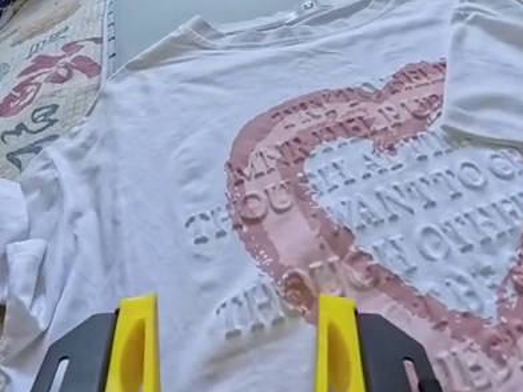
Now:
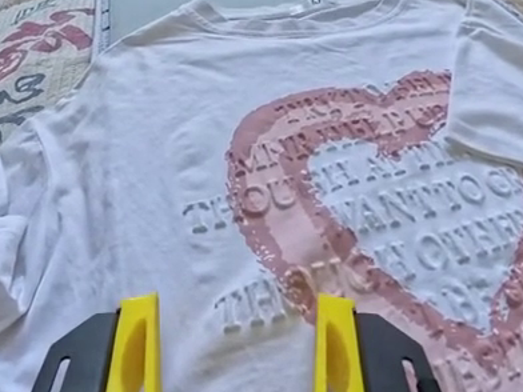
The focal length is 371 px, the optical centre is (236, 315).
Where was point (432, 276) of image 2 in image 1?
[434, 267]
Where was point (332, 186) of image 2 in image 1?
[328, 186]
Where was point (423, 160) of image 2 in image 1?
[420, 151]
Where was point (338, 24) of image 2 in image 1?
[332, 26]
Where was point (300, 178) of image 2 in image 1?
[297, 181]
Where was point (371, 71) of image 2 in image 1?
[365, 68]
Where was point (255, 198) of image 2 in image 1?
[253, 204]
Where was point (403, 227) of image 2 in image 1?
[402, 220]
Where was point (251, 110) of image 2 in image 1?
[249, 119]
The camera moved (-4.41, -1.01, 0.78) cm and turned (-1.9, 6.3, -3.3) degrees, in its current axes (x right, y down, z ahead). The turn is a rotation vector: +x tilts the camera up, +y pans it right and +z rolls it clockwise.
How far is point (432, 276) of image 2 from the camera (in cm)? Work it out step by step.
In image 1: (434, 267)
Lens distortion: too large to triangulate
Depth ≈ 38.7 cm
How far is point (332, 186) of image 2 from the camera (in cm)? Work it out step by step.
In image 1: (328, 186)
Lens distortion: too large to triangulate
Depth ≈ 44.9 cm
